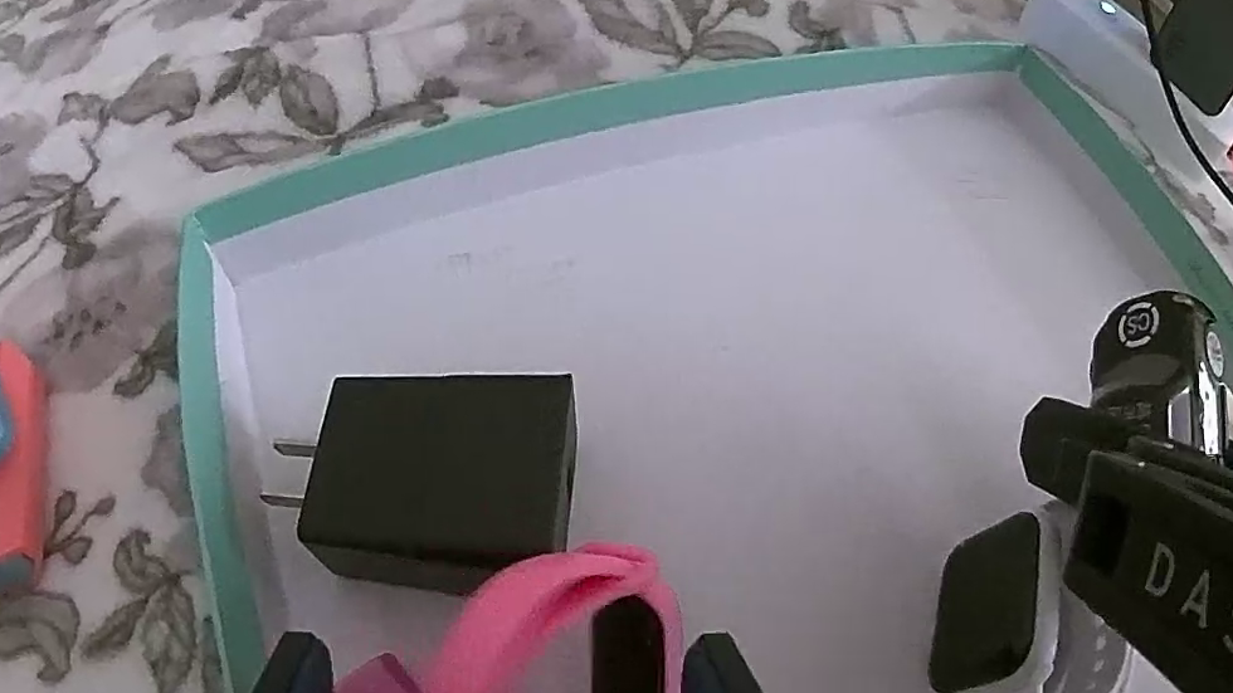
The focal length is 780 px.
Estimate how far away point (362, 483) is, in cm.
14.9
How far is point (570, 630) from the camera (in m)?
0.159
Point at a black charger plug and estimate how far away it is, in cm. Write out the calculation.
Pixel: (443, 477)
Opposite edges: (306, 484), (571, 484)
Apparent size = 571 − 306 = 265 px
True size ≈ 5.2 cm
Depth = focal length × true size ÷ apparent size = 780 × 5.2 ÷ 265 = 15.3 cm
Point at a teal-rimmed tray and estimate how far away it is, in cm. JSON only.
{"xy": [198, 395], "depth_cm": 16.2}
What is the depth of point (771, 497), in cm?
17.0
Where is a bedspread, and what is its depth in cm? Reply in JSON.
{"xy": [28, 181], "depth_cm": 24.2}
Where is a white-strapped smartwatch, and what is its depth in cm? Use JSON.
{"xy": [1009, 640], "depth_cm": 12.1}
